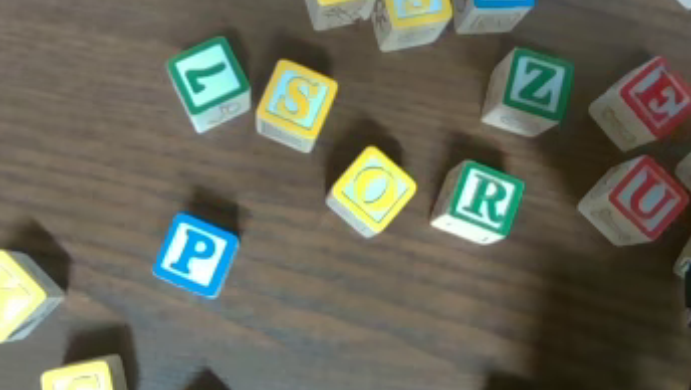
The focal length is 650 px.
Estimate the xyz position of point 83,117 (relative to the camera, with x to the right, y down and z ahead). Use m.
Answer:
(-0.131, -0.039, 0.318)

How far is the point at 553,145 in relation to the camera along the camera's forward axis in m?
0.348

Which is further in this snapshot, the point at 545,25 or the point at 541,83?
the point at 545,25

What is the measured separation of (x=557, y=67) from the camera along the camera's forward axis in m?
0.321

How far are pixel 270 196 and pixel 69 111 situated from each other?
109 mm

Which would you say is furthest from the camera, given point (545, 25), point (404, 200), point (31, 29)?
point (545, 25)

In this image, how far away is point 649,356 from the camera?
0.337 m

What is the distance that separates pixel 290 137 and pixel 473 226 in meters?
0.095

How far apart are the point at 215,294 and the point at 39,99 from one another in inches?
5.18

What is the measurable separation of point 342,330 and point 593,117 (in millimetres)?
171

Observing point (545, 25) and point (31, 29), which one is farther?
point (545, 25)

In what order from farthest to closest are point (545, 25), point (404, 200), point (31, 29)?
point (545, 25) > point (31, 29) > point (404, 200)

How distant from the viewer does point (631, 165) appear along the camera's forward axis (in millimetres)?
321

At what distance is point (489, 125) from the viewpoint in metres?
0.345

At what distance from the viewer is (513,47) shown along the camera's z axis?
0.354 metres

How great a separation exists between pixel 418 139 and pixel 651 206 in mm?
113

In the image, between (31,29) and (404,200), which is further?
(31,29)

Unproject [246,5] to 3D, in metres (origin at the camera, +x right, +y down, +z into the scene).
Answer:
(-0.052, -0.097, 0.339)

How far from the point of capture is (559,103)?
31.8 cm

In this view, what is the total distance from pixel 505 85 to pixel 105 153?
19.6 centimetres

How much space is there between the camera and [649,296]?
1.122 feet

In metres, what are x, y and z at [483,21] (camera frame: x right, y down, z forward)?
(0.067, -0.085, 0.335)

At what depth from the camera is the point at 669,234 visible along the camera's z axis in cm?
34.9
